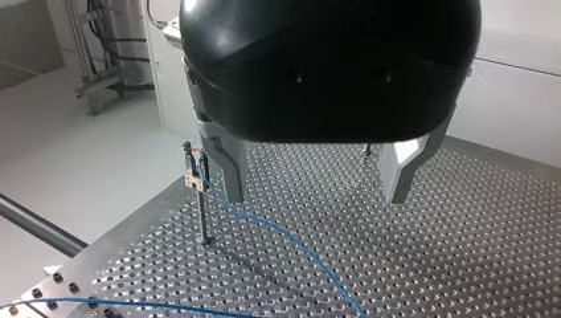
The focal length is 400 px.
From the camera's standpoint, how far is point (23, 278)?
1.403 meters

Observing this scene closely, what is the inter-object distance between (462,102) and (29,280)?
1566mm

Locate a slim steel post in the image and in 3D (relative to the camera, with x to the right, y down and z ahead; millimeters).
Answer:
(200,213), at (-117, 65, 564)

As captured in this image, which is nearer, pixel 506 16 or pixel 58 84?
pixel 506 16

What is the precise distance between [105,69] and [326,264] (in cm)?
207.0

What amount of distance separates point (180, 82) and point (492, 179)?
4.902 ft

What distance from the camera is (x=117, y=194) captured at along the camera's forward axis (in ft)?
5.675

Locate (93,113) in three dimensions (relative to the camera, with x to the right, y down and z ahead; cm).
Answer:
(-105.0, -30.0, 222.7)

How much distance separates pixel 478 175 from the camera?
0.761m

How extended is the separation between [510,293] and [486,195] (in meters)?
0.213

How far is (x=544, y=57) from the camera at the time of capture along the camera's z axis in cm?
109.9

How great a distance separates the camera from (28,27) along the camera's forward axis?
250.4 centimetres

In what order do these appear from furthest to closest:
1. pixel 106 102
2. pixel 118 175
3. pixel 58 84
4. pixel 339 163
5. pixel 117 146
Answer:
pixel 58 84 > pixel 106 102 > pixel 117 146 > pixel 118 175 > pixel 339 163

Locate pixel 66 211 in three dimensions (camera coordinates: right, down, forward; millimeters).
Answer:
(-882, 177, 1642)

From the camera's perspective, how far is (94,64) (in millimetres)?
2273

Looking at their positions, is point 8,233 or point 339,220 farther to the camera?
point 8,233

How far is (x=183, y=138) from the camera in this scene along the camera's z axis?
2090 mm

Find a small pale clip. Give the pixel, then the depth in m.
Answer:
(193, 180), 0.520 m

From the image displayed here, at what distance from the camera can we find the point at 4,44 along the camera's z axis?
7.869ft

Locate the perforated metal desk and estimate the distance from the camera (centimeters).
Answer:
(465,265), 58.1 centimeters
